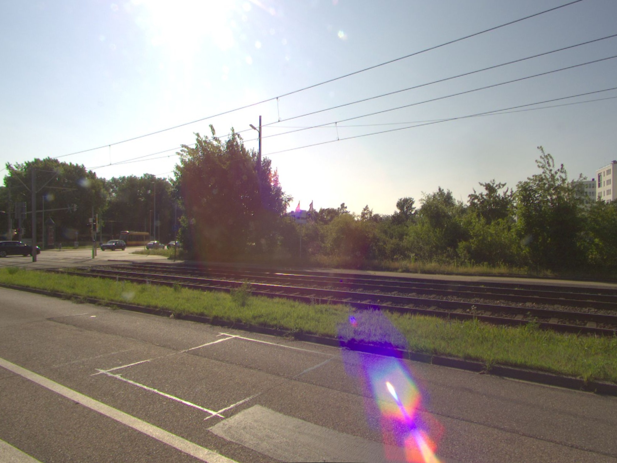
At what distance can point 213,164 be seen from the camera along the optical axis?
3051 centimetres

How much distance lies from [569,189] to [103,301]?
1888 centimetres

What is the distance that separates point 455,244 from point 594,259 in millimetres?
7193

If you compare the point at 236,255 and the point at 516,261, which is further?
the point at 236,255

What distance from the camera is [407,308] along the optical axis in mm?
8748

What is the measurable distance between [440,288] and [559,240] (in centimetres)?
852

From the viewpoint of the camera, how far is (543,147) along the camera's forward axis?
57.8ft

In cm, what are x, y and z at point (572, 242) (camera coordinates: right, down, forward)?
(1225, 47, 1720)

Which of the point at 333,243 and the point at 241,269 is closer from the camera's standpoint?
the point at 241,269

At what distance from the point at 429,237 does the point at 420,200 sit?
2.69 meters

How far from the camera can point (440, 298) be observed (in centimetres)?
1080

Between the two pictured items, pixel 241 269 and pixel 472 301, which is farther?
pixel 241 269

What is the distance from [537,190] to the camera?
715 inches

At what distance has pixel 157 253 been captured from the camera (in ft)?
130

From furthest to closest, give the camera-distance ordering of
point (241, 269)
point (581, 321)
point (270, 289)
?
1. point (241, 269)
2. point (270, 289)
3. point (581, 321)

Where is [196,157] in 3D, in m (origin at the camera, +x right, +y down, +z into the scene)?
(-9.39, -5.92, 32.06)

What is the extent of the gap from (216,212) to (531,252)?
23420mm

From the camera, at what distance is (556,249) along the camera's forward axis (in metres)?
17.7

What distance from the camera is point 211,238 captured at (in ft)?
110

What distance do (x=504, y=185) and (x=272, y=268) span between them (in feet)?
86.7

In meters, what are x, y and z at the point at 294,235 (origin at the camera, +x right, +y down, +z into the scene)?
(-1.04, 0.28, 28.84)

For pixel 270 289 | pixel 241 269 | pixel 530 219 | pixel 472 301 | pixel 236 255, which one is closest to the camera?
pixel 472 301

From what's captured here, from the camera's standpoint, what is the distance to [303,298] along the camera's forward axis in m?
10.7
